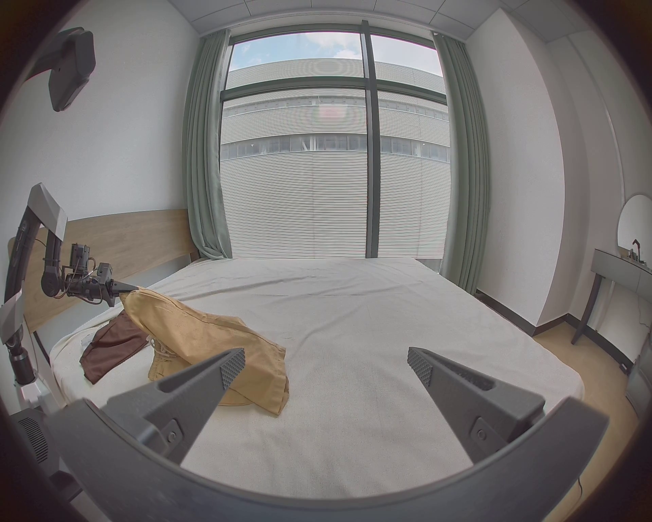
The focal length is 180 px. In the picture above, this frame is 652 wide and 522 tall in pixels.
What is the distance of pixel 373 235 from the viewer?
4.783ft

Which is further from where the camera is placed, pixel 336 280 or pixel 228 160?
pixel 228 160

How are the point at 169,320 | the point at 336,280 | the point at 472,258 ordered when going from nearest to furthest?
1. the point at 169,320
2. the point at 336,280
3. the point at 472,258

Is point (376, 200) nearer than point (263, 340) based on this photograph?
No

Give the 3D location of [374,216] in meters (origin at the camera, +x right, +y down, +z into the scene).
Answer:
(0.406, -0.374, 1.419)

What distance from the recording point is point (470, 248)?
1344 millimetres

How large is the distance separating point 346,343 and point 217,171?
162.5 centimetres

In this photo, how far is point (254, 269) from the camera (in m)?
1.198

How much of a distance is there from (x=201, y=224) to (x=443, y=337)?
5.850 ft

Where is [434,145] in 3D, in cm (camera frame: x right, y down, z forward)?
(98.2, -104.7, 125.5)

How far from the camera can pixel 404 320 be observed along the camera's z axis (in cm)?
60.1

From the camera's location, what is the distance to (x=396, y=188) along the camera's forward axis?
1.373 meters

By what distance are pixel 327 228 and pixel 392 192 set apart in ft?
2.099

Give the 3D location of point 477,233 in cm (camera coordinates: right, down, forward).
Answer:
(141.2, -26.4, 130.5)

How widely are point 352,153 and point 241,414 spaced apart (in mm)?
1739

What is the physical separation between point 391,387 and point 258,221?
4.987 ft

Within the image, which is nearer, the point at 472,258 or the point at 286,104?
the point at 286,104

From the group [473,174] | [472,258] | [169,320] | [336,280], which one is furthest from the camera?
[472,258]

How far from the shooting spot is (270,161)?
1.364 m

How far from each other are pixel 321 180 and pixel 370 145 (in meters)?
0.512

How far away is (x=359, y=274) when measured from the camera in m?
1.100

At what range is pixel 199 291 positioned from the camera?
0.820 m

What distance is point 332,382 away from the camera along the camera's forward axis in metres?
0.369
